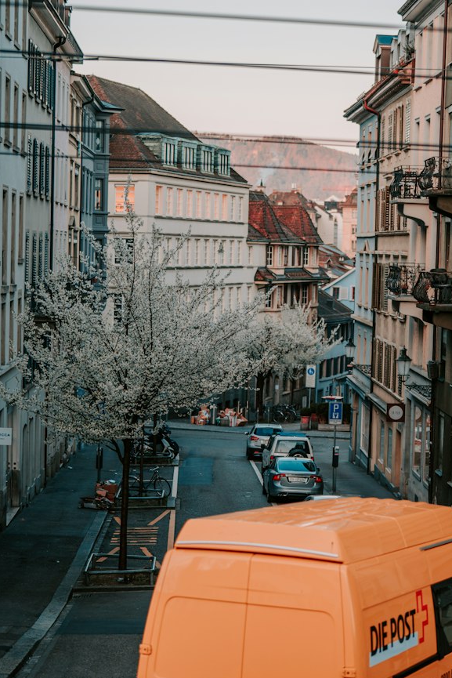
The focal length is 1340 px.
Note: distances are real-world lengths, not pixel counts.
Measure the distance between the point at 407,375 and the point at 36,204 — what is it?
1461 centimetres

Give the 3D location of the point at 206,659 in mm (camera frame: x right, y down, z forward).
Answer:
(-142, 2334, 9771)

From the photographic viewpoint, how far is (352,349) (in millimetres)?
70090

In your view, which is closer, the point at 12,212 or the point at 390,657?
the point at 390,657

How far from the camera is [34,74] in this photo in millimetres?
43600

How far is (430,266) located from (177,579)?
36148mm

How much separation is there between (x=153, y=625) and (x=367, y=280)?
5318cm

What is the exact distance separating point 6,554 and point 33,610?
25.8 ft

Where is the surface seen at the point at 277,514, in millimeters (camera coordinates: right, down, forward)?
(425, 1442, 11013)

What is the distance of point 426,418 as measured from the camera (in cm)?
4469

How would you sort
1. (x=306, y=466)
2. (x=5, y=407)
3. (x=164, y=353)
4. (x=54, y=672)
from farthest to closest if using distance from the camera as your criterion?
(x=306, y=466)
(x=5, y=407)
(x=164, y=353)
(x=54, y=672)

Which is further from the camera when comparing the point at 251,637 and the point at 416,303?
the point at 416,303

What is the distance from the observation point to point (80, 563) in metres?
29.3

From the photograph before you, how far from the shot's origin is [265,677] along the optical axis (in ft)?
31.5

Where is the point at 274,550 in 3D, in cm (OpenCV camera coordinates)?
(35, 154, 979)

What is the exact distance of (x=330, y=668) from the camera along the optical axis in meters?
9.44

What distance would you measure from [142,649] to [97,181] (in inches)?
2387

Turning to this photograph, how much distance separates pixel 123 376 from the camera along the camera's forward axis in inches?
1065

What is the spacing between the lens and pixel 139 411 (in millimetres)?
27127

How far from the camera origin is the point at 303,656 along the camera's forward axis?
31.3 feet

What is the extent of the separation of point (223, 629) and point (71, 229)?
162 feet

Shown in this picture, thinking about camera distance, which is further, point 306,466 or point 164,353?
point 306,466

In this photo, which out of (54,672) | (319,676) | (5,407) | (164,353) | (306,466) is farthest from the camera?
(306,466)
